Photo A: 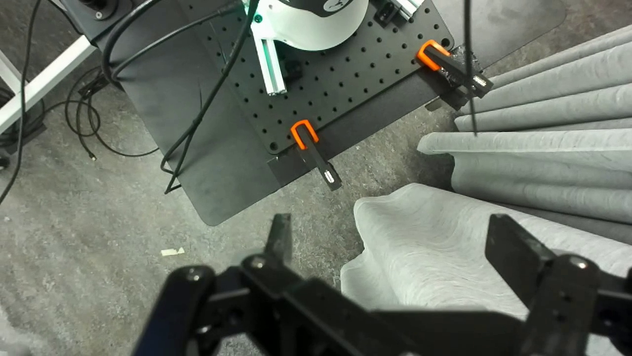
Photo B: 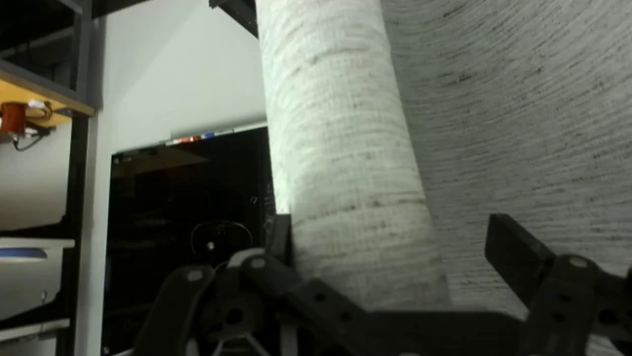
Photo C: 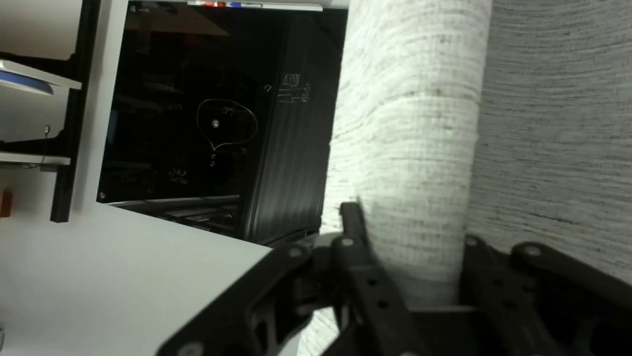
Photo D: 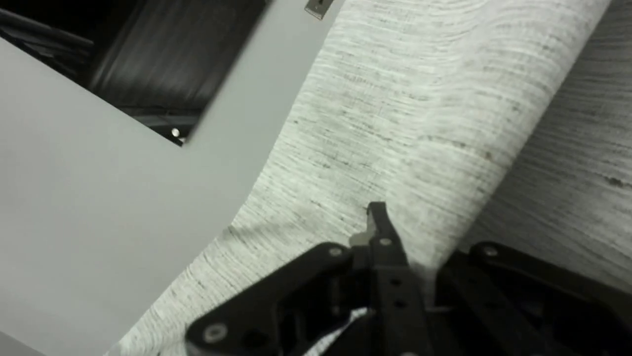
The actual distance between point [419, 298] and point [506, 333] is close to 0.02 m.
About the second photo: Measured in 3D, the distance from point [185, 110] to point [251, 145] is 0.34 m.
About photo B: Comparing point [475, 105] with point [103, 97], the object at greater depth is point [103, 97].
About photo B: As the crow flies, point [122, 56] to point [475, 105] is 1.89 m.
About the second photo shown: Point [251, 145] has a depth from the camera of 1.60 m.
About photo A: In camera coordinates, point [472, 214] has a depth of 0.79 m.
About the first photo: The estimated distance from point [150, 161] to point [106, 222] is 0.36 m.
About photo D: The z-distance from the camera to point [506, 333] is 0.08 m.
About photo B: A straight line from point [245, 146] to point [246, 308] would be 1.53 m long.
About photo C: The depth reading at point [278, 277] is 0.11 m.
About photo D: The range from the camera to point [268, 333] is 0.09 m.
